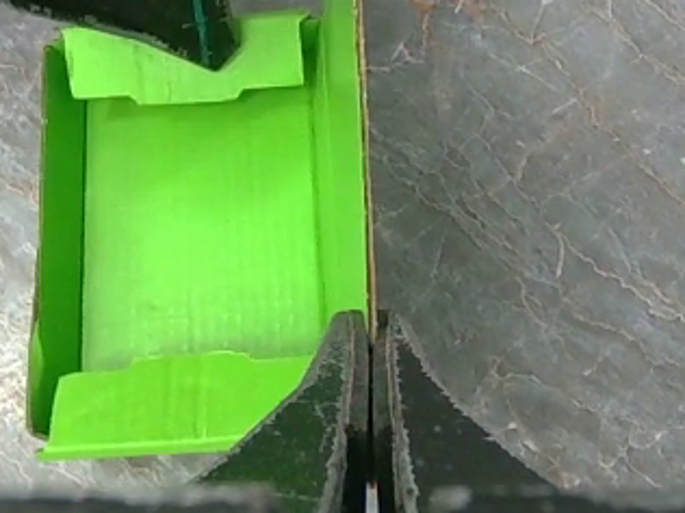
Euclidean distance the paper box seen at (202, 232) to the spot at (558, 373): 11.8 centimeters.
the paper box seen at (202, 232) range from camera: 26.7 centimeters.
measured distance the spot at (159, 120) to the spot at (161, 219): 3.4 centimeters.
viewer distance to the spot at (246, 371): 23.3 centimeters.
